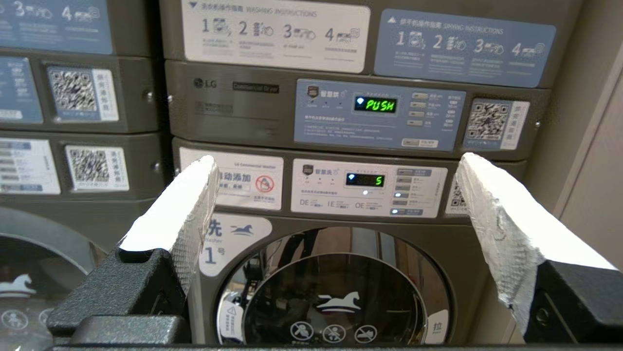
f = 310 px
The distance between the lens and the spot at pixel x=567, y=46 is 57 cm.
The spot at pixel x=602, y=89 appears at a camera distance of 54 cm.
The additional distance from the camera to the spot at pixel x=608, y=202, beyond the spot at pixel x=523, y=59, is 10 cm.
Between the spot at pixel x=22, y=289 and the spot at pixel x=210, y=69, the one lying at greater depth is the spot at pixel x=22, y=289.
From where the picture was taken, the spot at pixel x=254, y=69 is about 51 cm away.
